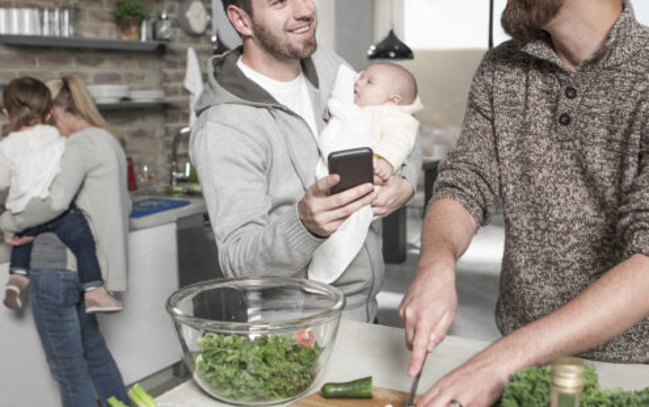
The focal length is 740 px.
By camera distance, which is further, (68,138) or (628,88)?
(68,138)

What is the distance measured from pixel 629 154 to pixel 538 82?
29 cm

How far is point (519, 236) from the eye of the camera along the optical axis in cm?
164

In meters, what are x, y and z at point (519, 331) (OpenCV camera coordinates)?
(0.32, 0.21, 1.20)

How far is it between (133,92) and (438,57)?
4.10m

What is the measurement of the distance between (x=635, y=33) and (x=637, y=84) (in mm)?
120

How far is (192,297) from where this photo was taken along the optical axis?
147cm

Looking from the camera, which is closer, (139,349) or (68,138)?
(68,138)

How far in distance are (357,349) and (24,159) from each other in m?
1.90

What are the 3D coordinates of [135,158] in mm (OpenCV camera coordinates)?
(-1176, -281, 4636)

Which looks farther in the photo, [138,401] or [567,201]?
[567,201]

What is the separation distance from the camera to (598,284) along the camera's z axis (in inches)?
49.0

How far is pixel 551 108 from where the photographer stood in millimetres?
1602

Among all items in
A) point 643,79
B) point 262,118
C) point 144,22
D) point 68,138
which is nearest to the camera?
point 643,79

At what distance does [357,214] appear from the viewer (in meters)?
1.89

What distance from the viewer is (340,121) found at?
1.85 metres

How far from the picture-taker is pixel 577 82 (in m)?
1.54

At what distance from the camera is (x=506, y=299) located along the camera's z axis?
5.66ft

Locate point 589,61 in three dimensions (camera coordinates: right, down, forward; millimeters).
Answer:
(551, -296, 1519)

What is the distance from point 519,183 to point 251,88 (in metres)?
0.74

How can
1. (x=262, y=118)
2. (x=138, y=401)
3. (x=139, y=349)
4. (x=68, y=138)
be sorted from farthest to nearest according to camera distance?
(x=139, y=349) → (x=68, y=138) → (x=262, y=118) → (x=138, y=401)

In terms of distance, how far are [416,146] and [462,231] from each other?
28.0 inches

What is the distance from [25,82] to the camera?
3.08 meters
